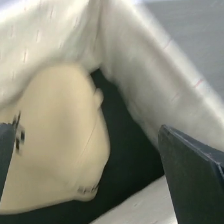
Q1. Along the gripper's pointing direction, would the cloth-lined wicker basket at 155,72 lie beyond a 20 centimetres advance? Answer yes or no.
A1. No.

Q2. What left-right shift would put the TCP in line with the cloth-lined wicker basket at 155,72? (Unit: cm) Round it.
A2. 7 centimetres right.

